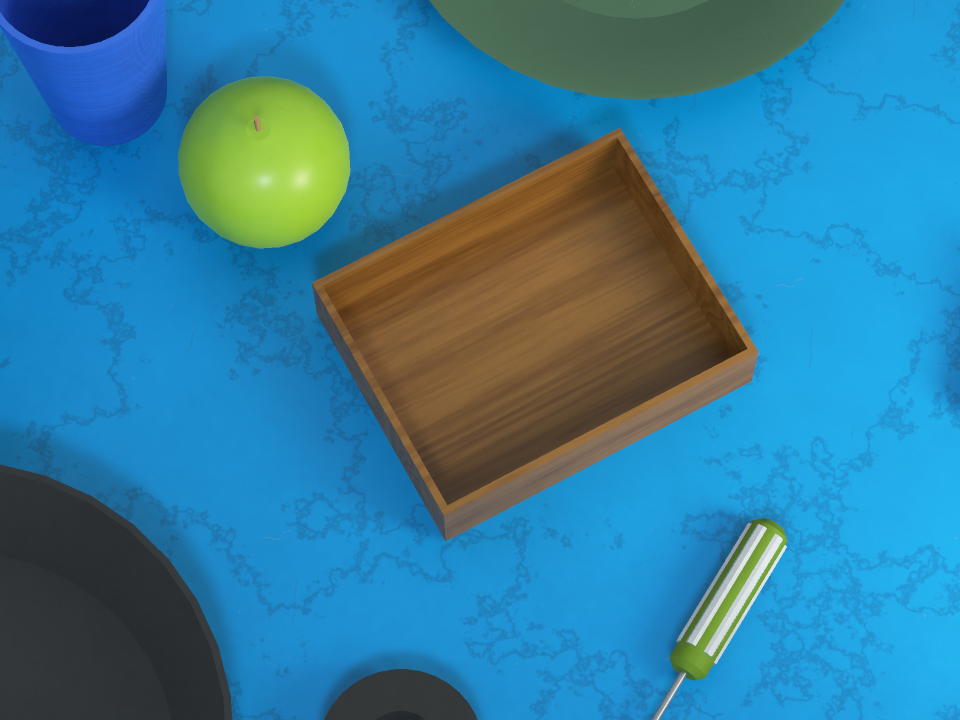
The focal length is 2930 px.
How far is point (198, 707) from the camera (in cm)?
117.6
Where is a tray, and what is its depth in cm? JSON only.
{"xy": [534, 333], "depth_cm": 125.6}
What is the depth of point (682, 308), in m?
1.259
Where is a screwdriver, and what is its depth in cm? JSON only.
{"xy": [725, 603], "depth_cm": 119.8}
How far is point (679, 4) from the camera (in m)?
1.309
